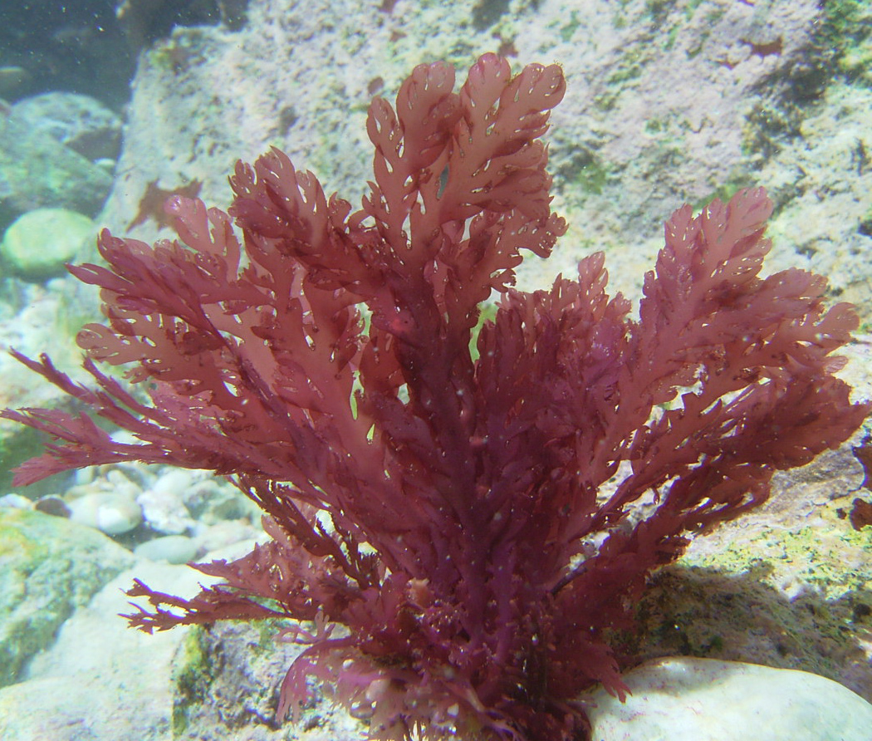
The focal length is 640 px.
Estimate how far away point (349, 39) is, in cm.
33.0
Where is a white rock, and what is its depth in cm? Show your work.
Location: (105, 512)
Edges: (67, 506), (141, 517)
Span in pixels = sqrt((141 - 67)^2 + (517 - 506)^2) = 75 px
Physical span: about 4.6 cm
Depth = focal length * physical span / span in pixels = 640 * 4.6 / 75 = 39.3 cm
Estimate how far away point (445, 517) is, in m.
0.166
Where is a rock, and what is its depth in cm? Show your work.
Location: (72, 122)
Edges: (16, 102), (120, 139)
Span in pixels = sqrt((120 - 16)^2 + (139 - 102)^2) = 110 px
Physical span: about 12.7 cm
Depth = focal length * physical span / span in pixels = 640 * 12.7 / 110 = 73.9 cm
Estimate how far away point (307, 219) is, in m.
0.157
